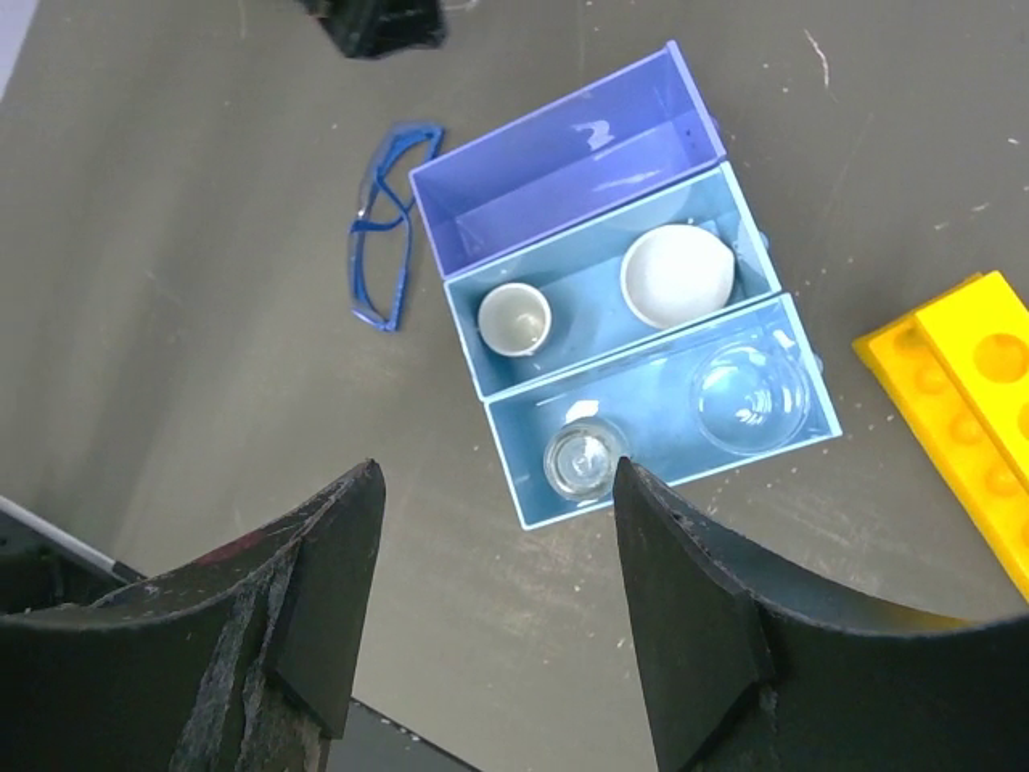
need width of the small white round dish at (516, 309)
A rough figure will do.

about 0.04 m

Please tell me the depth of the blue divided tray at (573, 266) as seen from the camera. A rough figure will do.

about 0.40 m

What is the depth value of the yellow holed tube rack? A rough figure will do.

about 0.28 m

